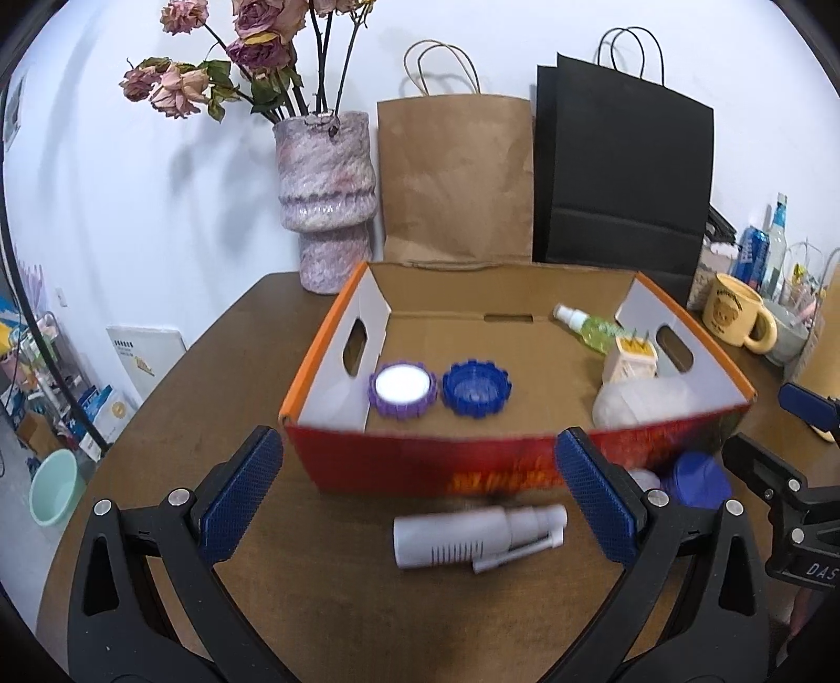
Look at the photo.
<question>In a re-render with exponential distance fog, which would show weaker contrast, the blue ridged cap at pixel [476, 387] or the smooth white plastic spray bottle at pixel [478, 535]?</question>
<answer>the blue ridged cap</answer>
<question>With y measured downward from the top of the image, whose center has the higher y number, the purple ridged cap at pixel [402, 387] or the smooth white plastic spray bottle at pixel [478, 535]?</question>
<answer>the smooth white plastic spray bottle</answer>
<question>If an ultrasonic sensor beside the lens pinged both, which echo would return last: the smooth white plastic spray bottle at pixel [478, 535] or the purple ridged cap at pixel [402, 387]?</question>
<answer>the purple ridged cap</answer>
